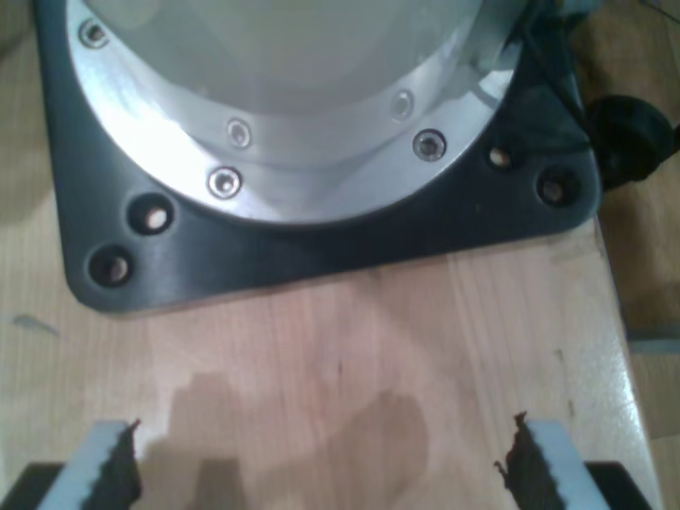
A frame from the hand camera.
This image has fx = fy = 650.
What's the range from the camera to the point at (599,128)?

Approximately 17.7 centimetres

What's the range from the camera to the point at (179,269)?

Approximately 17.5 centimetres

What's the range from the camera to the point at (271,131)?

Approximately 15.6 centimetres

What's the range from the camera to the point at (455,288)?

Approximately 18.0 centimetres

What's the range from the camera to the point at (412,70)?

Approximately 14.3 centimetres

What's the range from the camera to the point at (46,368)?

Approximately 17.6 centimetres

